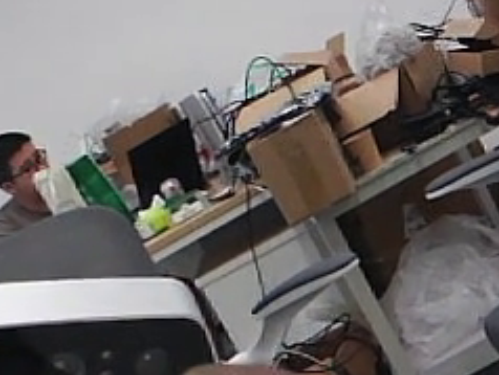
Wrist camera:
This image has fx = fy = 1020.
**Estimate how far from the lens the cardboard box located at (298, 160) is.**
95.7 in

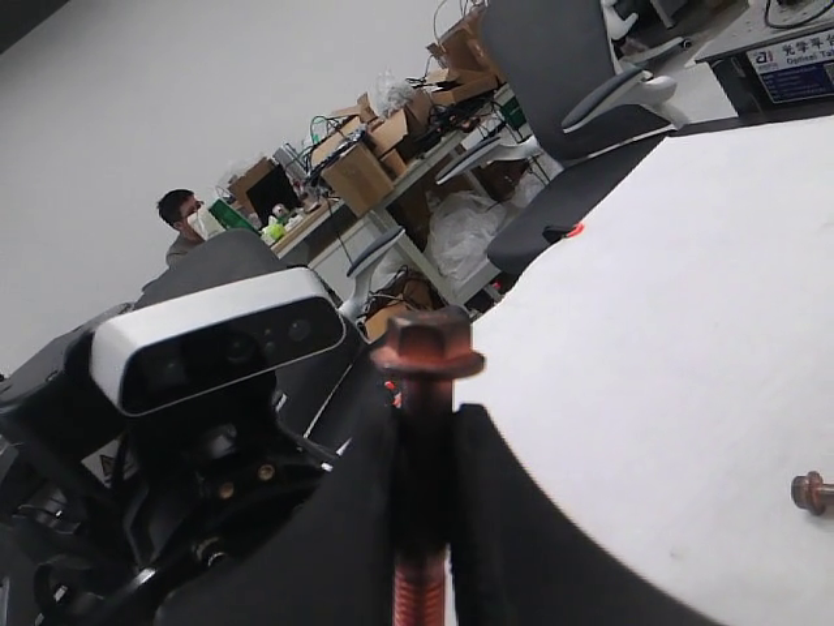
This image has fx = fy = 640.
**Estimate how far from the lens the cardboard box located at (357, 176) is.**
94.9 in

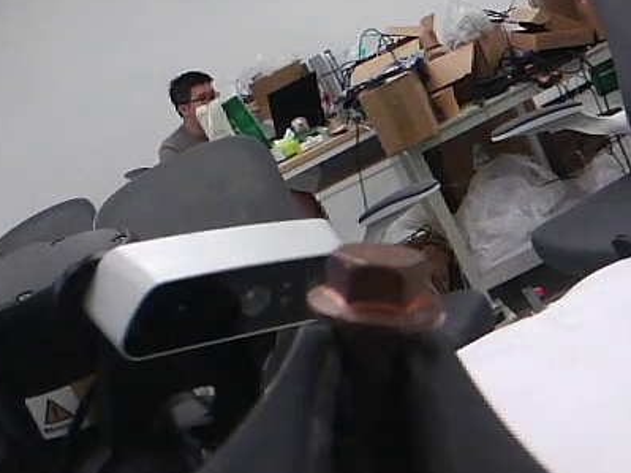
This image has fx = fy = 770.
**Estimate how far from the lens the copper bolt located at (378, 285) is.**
4.2 in

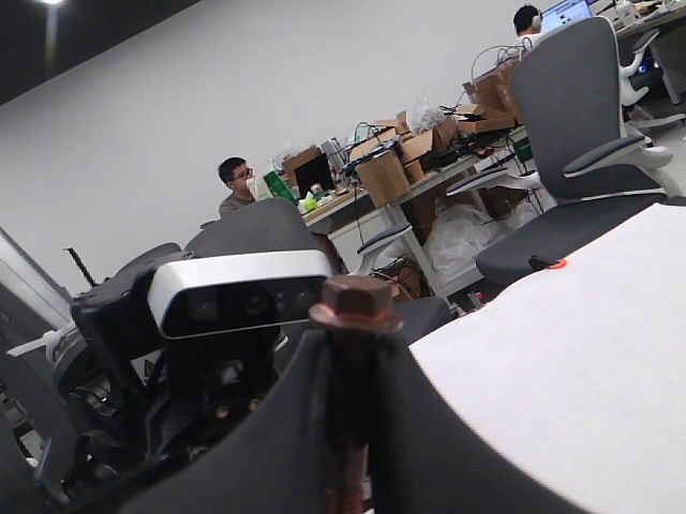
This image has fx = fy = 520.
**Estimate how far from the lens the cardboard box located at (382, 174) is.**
95.7 in

